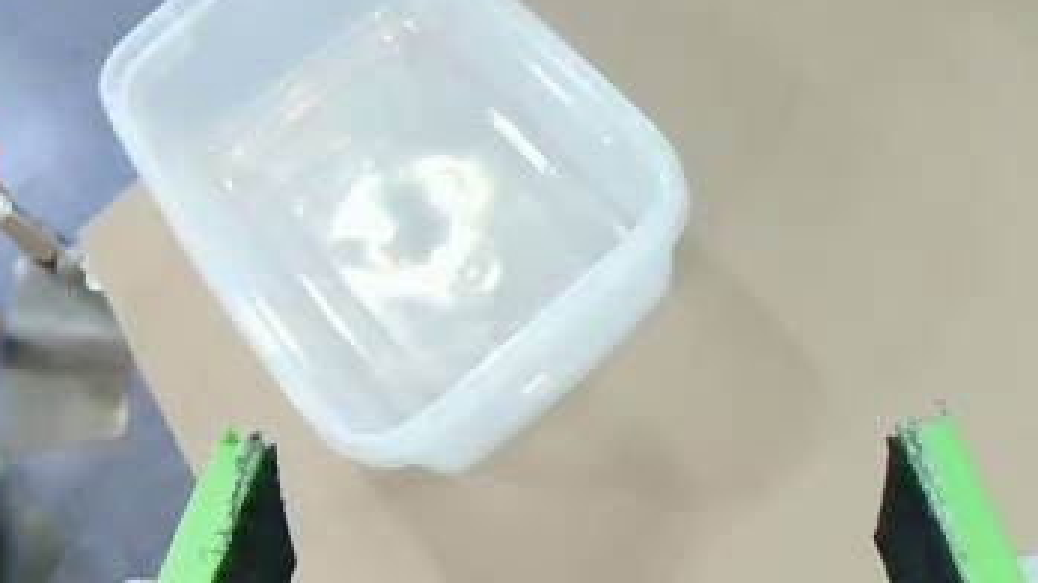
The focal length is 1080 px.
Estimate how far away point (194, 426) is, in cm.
60.5
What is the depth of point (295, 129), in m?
0.69
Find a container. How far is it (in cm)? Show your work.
Location: (637, 141)
Opposite edges: (227, 310), (561, 37)
Size in pixels = sqrt((561 - 227)^2 + (310 - 37)^2) = 431 px
Physical size ≈ 21.5 cm
Distance from the camera = focal length * physical size / size in pixels = 1080 * 21.5 / 431 = 53.9 cm
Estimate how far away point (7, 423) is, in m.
1.72
